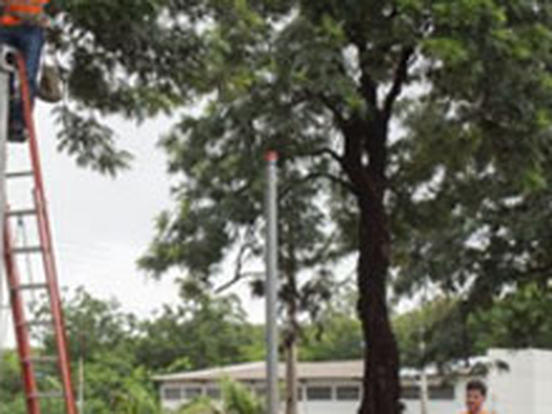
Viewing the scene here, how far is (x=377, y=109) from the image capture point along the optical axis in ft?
74.4

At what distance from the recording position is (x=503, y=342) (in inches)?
1394

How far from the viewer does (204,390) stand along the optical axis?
6079 cm

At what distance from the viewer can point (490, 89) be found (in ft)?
69.5

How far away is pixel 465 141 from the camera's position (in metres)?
22.6

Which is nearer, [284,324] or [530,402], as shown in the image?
[284,324]

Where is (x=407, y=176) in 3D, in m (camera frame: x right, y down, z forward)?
(2.12, -0.49, 24.52)

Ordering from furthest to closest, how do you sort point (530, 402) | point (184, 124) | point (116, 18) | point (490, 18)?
1. point (530, 402)
2. point (184, 124)
3. point (490, 18)
4. point (116, 18)

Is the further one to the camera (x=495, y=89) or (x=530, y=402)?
(x=530, y=402)

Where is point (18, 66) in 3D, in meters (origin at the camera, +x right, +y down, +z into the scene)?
(-2.03, -1.11, 11.87)

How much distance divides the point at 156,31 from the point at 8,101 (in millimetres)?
5175

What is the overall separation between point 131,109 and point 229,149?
18.3 ft

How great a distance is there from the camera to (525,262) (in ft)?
94.3

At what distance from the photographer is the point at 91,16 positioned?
16.3 m

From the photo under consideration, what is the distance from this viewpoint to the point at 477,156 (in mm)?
23300

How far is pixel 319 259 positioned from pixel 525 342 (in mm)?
8970

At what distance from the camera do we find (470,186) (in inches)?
1013

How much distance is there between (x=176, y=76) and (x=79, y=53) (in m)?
1.18

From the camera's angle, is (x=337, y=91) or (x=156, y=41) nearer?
(x=156, y=41)

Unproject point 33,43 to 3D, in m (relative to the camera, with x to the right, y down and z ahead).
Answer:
(-1.95, -1.31, 12.14)

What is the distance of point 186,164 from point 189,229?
1.04 m

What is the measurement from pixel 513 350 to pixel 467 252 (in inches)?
217

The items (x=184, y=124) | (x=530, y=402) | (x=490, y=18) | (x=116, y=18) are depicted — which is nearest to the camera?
(x=116, y=18)
